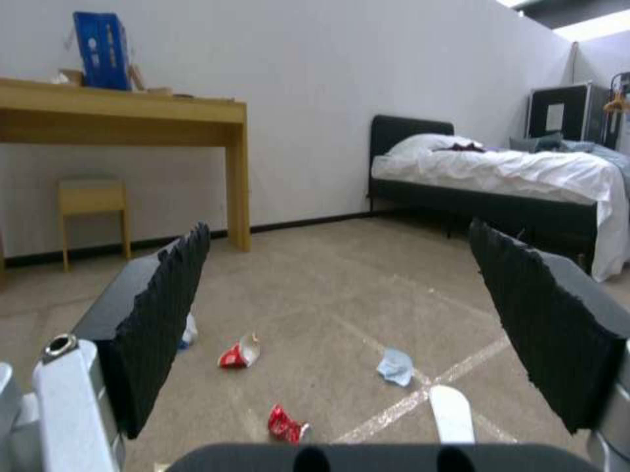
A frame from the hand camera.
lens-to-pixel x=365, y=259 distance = 2.21 m
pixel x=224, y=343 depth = 1.23 m
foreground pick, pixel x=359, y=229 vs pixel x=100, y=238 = pixel x=100, y=238
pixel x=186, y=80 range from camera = 2.37 m
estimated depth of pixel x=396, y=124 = 3.61 m
